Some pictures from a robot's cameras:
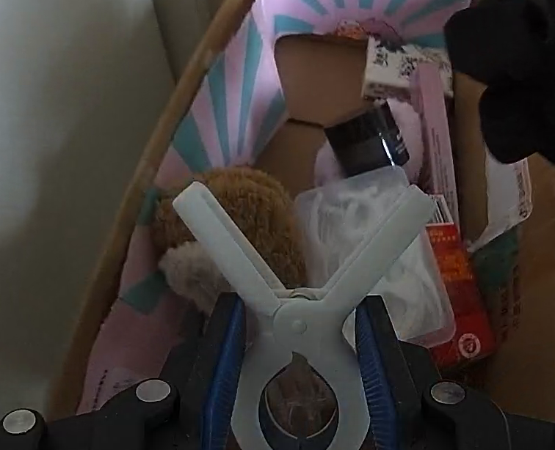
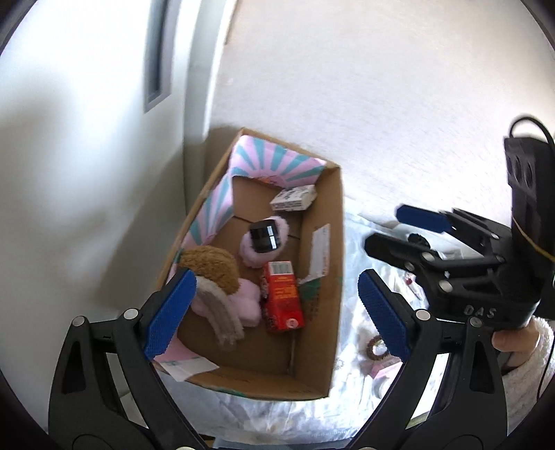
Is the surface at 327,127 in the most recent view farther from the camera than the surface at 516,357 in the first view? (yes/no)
Yes.
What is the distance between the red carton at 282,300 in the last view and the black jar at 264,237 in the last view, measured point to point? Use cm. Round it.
About 8 cm.
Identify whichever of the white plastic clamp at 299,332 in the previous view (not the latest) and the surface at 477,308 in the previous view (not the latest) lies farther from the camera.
The surface at 477,308 in the previous view (not the latest).
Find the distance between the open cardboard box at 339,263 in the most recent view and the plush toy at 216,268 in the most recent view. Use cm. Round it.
About 14 cm.
